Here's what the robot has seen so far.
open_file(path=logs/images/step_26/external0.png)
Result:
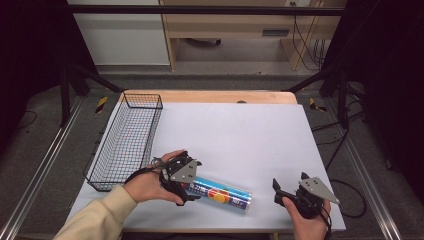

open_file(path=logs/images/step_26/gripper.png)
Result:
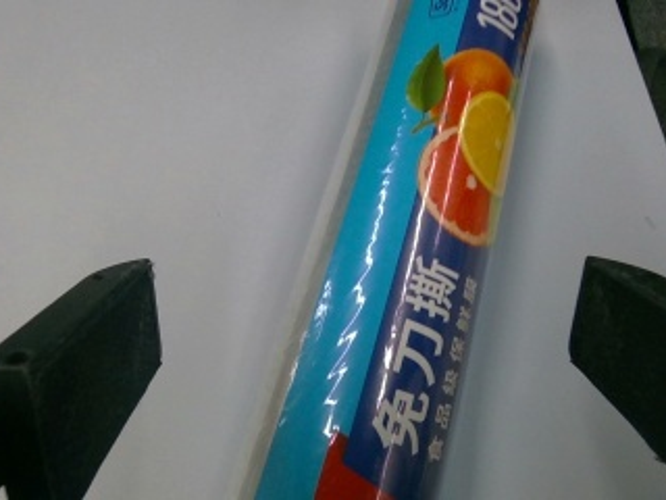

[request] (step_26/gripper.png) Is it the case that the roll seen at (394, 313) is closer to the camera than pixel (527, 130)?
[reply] Yes.
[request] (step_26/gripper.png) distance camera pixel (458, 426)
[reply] The camera is 6.2 inches from pixel (458, 426).
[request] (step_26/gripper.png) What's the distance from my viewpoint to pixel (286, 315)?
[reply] About 7.2 inches from the camera.
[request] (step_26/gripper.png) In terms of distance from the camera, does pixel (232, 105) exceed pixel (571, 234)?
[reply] Yes.
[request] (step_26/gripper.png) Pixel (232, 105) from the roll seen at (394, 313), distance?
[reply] I'd say 6.3 inches.
